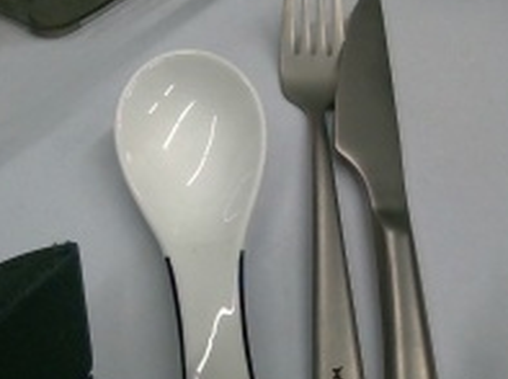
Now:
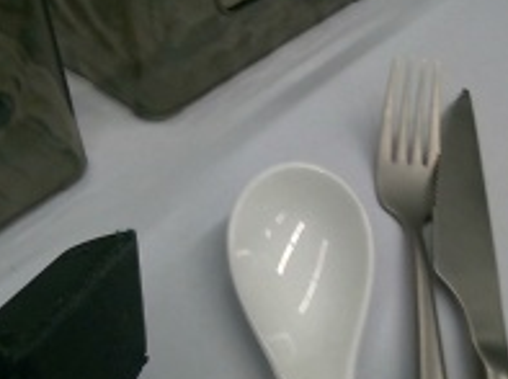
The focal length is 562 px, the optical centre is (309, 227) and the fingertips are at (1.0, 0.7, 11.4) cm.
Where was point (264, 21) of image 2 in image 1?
out of view
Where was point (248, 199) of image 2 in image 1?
[135, 85]
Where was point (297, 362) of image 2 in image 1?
[185, 234]
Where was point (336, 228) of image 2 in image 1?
[227, 104]
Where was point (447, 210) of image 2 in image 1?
[348, 90]
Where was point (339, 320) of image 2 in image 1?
[230, 192]
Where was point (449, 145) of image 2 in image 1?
[354, 34]
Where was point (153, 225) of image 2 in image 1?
[49, 132]
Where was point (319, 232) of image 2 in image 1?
[208, 109]
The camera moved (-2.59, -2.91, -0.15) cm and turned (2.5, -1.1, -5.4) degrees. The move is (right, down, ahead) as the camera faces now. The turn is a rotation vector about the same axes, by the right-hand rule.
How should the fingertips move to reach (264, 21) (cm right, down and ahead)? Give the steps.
In image 1: out of view, so can't triangulate
Estimated depth ~ 22.8 cm
Right of the camera = (x - centre x) * depth / focal length = (264 - 309) * 22.8 / 562 = -1.8 cm
Down from the camera = (y - centre y) * depth / focal length = (21 - 227) * 22.8 / 562 = -8.4 cm
From the fingertips = (right, down, depth) - fingertips = (-1.8, -8.4, 22.8) - (1.0, 0.7, 11.4) = (-2.8, -9.1, 11.4) cm
Would closing now pinch that exact spot? no
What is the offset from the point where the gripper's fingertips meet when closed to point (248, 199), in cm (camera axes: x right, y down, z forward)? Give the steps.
In image 1: (135, 85)
Lens distortion: small
With the camera's turn undone = (135, 85) rotated by (-2.5, 1.1, 5.4) degrees = (161, 97)
Shift in y = 97 - 199 = -102 px
Pixels from centre = 97 - 227 = -130 px
Depth = (focal length * move down - pixels from centre * move ahead) / shift = (562 * (-2.91) - (-130) * (-0.15)) / (-102) = (-1635.42 - 19.5) / (-102) = -1654.92 / (-102) = 16.2 cm
Right of the camera = (x - centre x) * depth / focal length = (248 - 309) * 16.2 / 562 = -1.8 cm
Down from the camera = (y - centre y) * depth / focal length = (199 - 227) * 16.2 / 562 = -0.8 cm
From the fingertips = (right, down, depth) - fingertips = (-1.8, -0.8, 16.2) - (1.0, 0.7, 11.4) = (-2.8, -1.5, 4.8) cm
Would closing now pinch that exact spot? no
